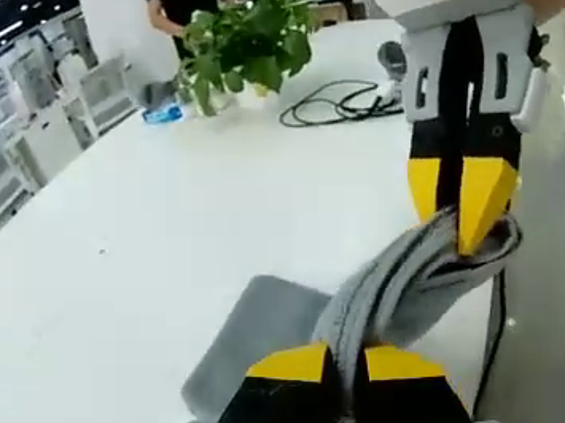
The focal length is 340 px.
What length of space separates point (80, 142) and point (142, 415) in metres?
2.739

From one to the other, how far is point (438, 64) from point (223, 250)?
38.4 centimetres

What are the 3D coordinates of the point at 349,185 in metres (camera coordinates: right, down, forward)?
(0.104, -0.041, 0.519)

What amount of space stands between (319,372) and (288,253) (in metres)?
0.353

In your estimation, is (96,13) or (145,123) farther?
(96,13)

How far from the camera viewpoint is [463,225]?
0.142 metres

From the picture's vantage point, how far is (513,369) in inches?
9.29

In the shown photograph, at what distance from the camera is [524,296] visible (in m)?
0.281

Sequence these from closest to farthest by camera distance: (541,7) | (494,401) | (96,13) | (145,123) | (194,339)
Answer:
(541,7)
(494,401)
(194,339)
(145,123)
(96,13)

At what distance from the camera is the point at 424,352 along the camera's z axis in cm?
28.9

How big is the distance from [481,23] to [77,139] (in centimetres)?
295.4

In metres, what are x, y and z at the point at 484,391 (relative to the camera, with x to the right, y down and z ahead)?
(0.173, 0.172, 0.235)

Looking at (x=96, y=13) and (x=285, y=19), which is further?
(x=96, y=13)

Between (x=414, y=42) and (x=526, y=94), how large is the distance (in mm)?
84

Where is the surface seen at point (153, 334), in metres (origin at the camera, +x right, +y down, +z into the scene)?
(-0.172, 0.156, 0.392)

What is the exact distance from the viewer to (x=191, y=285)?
0.441m

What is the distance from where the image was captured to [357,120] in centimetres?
67.9

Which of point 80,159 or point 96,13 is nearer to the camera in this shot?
point 80,159

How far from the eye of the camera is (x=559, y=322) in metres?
0.238

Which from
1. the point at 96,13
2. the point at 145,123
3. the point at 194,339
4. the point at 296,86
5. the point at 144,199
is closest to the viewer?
the point at 194,339

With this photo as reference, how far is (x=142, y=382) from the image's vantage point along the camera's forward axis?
0.341 metres

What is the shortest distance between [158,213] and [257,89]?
1.248ft

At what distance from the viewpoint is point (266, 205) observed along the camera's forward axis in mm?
531
